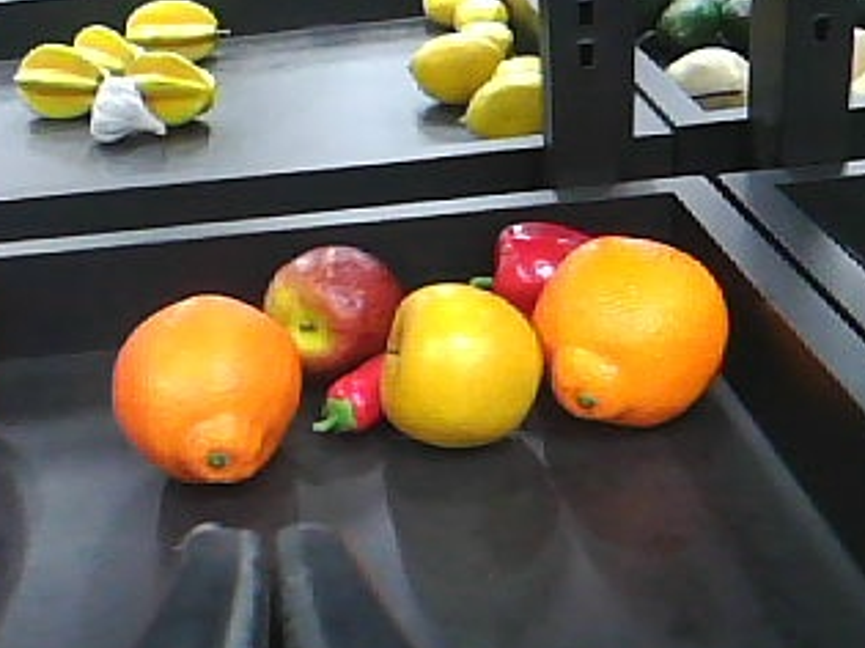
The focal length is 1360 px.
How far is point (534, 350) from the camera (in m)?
0.657
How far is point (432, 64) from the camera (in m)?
1.182
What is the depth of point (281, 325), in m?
0.683
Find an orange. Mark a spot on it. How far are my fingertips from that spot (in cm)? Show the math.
Where the fingertips would meet: pixel (270, 645), depth ≈ 12.0 cm
Orange: pixel (207, 385), depth ≈ 64.3 cm
Forward = object depth − fingertip depth = 64.3 − 12.0 = 52.3 cm
Right of the fingertips ≈ -2.9 cm
Down from the fingertips ≈ 0.7 cm
Straight-line distance = √(forward² + right² + down²) = √(52.3² + (-2.9)² + 0.7²) = 52.4 cm
